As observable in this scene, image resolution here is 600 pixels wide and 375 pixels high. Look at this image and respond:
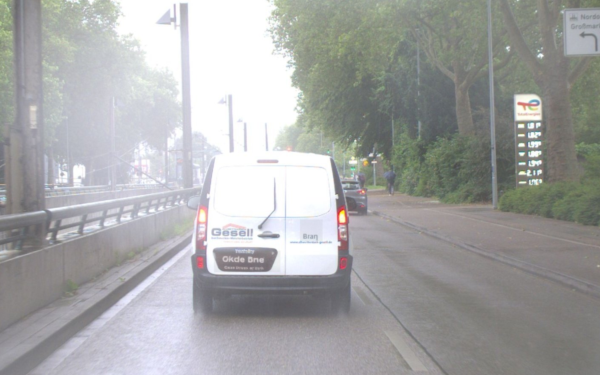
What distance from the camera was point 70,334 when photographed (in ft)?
42.5

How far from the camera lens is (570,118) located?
4925cm

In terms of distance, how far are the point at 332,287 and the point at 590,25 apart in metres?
23.4

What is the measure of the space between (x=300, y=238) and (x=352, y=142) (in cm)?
111

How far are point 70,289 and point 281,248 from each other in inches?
111

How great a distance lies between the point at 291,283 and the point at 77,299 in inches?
104

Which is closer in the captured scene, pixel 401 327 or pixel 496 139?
pixel 401 327

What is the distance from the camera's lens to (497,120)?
67247mm

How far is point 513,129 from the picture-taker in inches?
2596

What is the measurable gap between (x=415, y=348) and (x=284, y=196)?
2724 millimetres

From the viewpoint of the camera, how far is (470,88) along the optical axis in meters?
73.2

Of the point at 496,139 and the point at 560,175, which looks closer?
the point at 560,175

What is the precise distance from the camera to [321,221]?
15053 millimetres

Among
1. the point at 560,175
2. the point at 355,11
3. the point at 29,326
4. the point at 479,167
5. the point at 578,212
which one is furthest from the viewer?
the point at 355,11

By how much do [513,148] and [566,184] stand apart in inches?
768

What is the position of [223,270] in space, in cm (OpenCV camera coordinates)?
(-78, 85, 1503)

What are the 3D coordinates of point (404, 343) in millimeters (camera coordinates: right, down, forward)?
(957, 1419, 13384)

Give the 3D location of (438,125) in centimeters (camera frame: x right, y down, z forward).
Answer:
(735, -323, 7750)

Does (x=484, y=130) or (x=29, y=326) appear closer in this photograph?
(x=29, y=326)

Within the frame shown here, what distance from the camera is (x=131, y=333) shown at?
1385 centimetres

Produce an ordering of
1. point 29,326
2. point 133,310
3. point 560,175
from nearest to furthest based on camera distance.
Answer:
point 29,326
point 133,310
point 560,175

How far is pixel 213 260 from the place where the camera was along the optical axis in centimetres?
1505

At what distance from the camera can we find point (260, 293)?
1500cm
